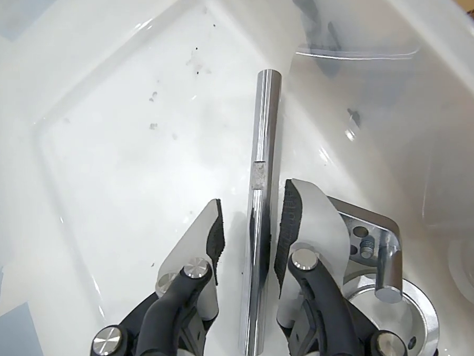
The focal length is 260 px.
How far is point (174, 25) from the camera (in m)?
0.165
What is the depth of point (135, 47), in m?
0.173
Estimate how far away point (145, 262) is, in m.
0.160
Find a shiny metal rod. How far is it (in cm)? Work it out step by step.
Pixel: (262, 158)
Edges: (250, 355), (270, 69)
Size in the image = √((270 − 250)² + (355 − 69)²) = 287 px
True size ≈ 15.2 cm
Depth = focal length × true size / size in the image = 260 × 15.2 / 287 = 13.8 cm
